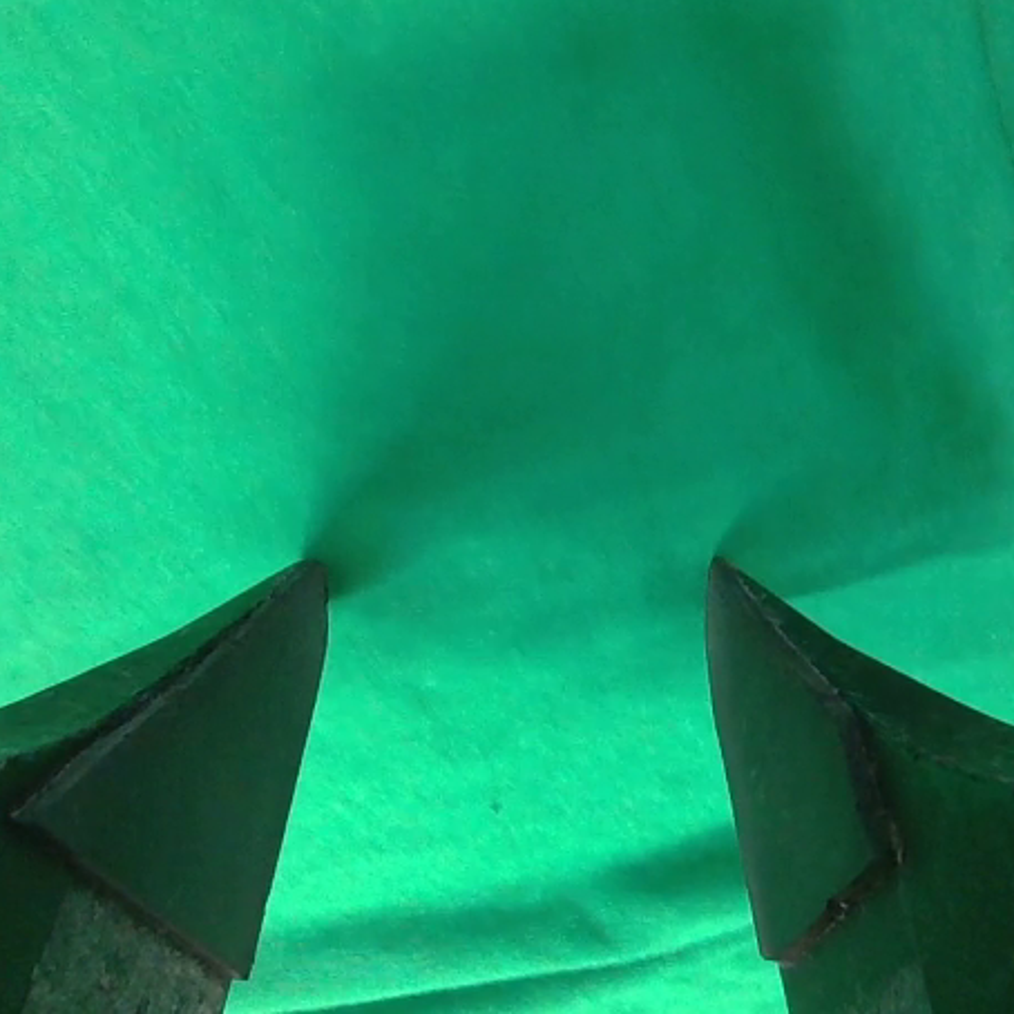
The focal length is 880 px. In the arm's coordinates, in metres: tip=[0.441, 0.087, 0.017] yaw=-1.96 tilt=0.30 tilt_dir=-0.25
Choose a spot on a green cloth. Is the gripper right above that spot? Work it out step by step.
Green cloth: pixel (517, 278)
Going straight down, the gripper lands at: (511, 580)
Offset right in the picture ≈ 0.001 m
Offset up in the picture ≈ 0.055 m
Picture right, in the arm's axes = (cos(yaw), sin(yaw)) = (cos(-1.96), sin(-1.96)) = (-0.379, -0.925)
Picture up, in the arm's axes = (-sin(yaw), cos(yaw)) = (0.925, -0.379)
Move = offset right × picture right + offset up × picture up = 0.001 × (-0.379, -0.925) + 0.055 × (0.925, -0.379) = (0.050, -0.022) m
Target = tip + move = (0.441, 0.087) + (0.050, -0.022) = (0.491, 0.065) m
Length of the move = √(0.050² + (-0.022)²) = 0.055 m
Lined up (within 0.02 m)? 0.055 ≥ 0.02, so no
